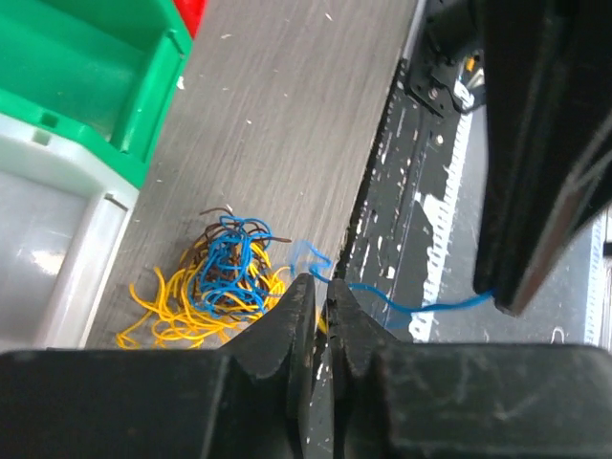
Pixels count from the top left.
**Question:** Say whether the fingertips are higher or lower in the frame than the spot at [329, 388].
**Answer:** Higher

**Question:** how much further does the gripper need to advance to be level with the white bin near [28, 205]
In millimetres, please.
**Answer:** 99 millimetres

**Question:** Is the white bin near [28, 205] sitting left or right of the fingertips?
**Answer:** Left

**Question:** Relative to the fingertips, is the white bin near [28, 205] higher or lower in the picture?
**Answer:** Higher

